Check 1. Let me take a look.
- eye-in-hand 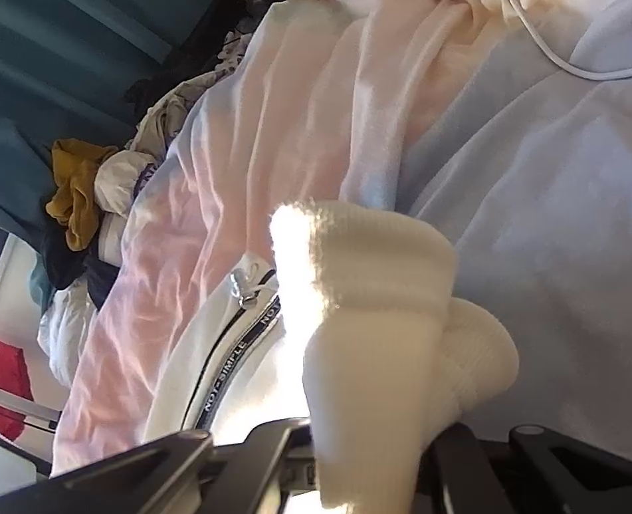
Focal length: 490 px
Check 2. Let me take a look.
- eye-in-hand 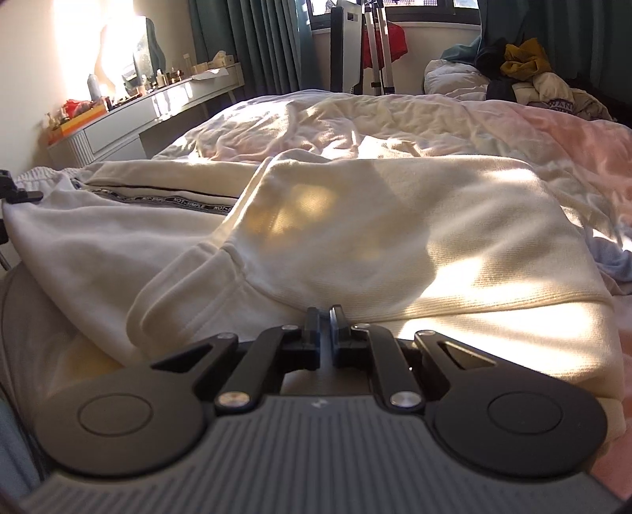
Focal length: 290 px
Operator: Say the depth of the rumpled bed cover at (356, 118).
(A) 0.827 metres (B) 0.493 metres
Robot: (B)
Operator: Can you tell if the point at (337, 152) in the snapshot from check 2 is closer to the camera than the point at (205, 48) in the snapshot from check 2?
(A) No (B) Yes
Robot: (B)
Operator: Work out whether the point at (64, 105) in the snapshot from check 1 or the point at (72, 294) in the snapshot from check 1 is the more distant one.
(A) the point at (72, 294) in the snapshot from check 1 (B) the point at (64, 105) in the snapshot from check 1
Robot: (B)
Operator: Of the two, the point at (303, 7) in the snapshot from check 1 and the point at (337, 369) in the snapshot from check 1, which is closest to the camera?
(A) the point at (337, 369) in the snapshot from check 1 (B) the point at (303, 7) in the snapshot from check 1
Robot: (A)
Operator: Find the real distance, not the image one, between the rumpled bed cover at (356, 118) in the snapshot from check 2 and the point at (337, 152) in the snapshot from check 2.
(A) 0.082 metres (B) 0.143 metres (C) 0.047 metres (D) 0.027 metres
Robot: (B)
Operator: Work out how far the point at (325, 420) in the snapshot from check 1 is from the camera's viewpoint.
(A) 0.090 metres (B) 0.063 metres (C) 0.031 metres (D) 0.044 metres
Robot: (A)
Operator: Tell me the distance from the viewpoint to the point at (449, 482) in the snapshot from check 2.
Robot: 0.033 metres.
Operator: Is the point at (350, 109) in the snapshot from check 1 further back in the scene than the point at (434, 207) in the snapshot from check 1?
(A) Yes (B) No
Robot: (A)
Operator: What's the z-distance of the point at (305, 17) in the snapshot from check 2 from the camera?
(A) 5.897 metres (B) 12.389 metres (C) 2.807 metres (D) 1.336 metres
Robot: (D)
